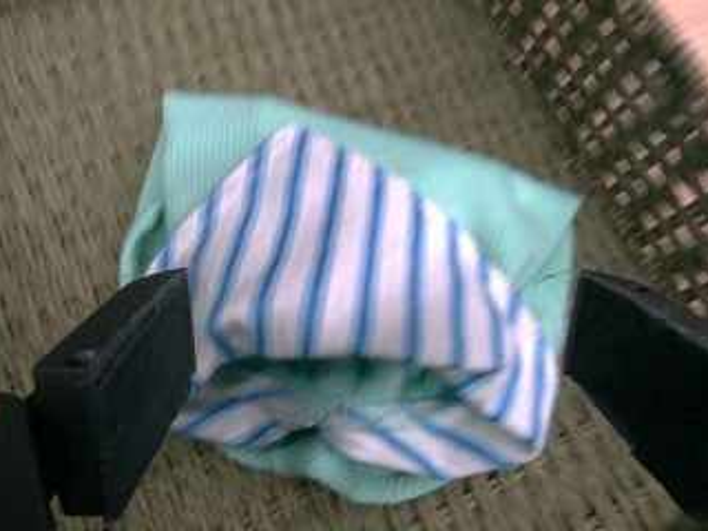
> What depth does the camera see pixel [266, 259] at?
139 millimeters.
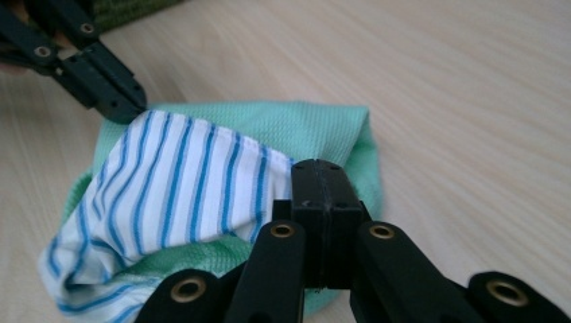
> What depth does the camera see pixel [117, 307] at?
125 millimeters.
